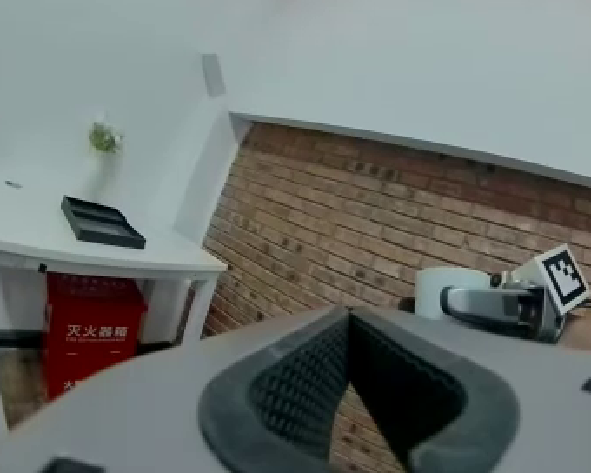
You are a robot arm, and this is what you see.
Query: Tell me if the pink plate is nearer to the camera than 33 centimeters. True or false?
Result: I don't see the pink plate anywhere in the frame.
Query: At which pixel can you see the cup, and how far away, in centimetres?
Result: (431, 289), 24 centimeters
